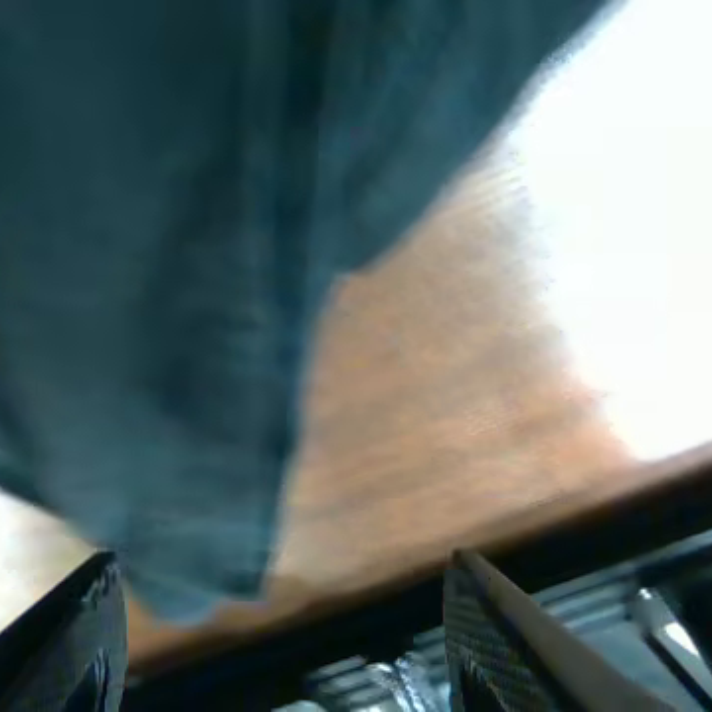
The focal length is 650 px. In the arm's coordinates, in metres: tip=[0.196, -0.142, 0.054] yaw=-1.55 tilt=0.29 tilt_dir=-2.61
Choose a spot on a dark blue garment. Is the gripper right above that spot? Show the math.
Dark blue garment: pixel (20, 206)
Where the gripper would land: (245, 327)
Error right in the image ≈ -0.040 m
Error up in the image ≈ 0.032 m
Image right, in the arm's axes = (cos(yaw), sin(yaw)) = (cos(-1.55), sin(-1.55)) = (0.021, -1.000)
Image up, in the arm's axes = (-sin(yaw), cos(yaw)) = (1.000, 0.021)
Move = error right × image right + error up × image up = -0.040 × (0.021, -1.000) + 0.032 × (1.000, 0.021) = (0.031, 0.041) m
Target = tip + move = (0.196, -0.142) + (0.031, 0.041) = (0.227, -0.101) m
Length of the move = √(0.031² + 0.041²) = 0.051 m
Lined up (within 0.02 m)? 0.051 ≥ 0.02, so no
